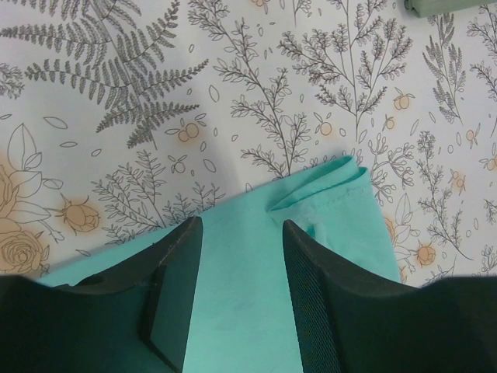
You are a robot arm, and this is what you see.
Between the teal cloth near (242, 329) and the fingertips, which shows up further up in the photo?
the fingertips
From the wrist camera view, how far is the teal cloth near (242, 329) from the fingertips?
10.7 centimetres
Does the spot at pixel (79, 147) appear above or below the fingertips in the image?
above
